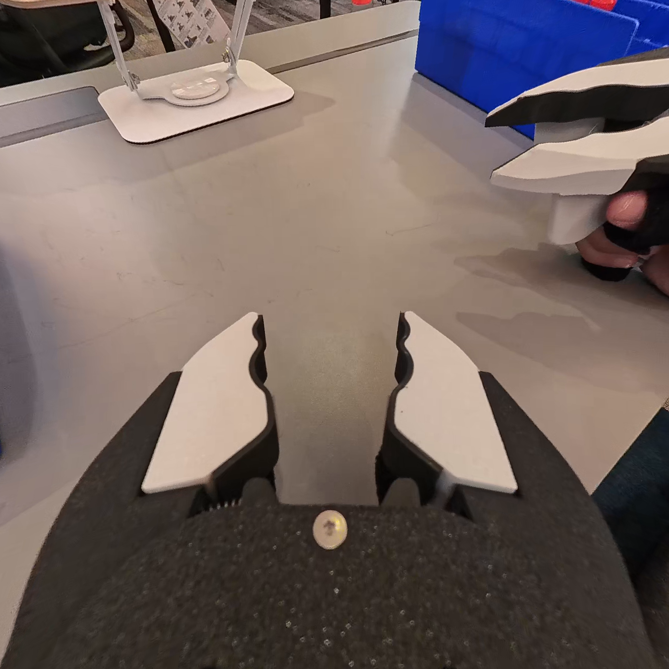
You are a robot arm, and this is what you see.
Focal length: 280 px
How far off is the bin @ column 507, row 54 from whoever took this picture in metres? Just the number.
0.307
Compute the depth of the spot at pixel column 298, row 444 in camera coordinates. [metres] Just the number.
0.161
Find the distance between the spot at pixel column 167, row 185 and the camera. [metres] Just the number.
0.283
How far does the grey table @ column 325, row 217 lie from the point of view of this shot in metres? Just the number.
0.260
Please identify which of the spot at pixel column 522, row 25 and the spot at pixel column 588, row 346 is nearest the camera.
spot at pixel column 588, row 346
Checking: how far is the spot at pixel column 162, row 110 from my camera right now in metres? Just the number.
0.356
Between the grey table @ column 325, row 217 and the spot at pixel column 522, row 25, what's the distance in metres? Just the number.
0.284
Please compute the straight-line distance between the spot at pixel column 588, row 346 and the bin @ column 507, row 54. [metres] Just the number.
0.336
